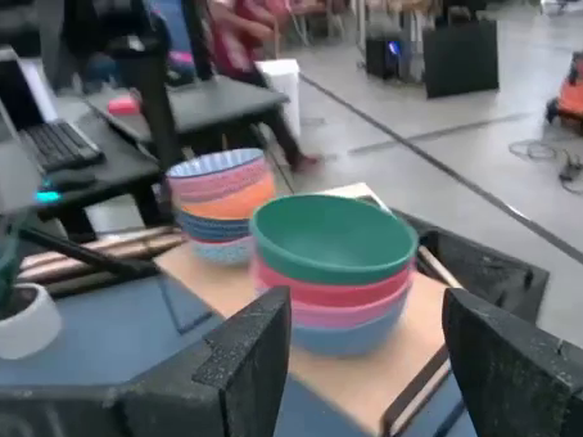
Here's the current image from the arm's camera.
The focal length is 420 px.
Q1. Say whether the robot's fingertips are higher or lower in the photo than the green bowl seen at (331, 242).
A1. Lower.

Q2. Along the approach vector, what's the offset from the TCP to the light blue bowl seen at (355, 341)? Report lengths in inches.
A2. About 8.6 inches.

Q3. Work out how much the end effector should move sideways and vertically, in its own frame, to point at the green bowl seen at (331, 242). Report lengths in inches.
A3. 0.4 inches left and 4.3 inches down.

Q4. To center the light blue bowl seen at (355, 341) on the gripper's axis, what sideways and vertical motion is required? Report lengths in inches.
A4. 0.4 inches right and 6.4 inches down.

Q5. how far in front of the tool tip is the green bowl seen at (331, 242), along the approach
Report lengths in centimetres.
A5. About 32.3 centimetres.

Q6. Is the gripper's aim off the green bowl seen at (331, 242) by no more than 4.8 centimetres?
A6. No.

